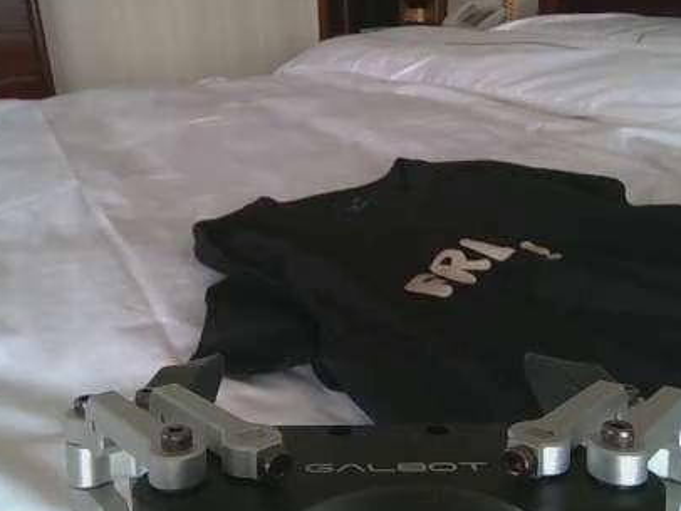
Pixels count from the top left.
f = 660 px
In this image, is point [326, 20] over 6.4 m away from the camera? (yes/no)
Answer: No.
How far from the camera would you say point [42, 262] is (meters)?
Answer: 0.590 m.
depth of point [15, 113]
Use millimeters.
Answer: 1176 mm.
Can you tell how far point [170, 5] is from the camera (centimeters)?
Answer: 337.5 cm.
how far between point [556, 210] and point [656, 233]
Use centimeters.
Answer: 10.4 cm.
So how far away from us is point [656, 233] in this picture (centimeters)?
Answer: 57.9 cm.
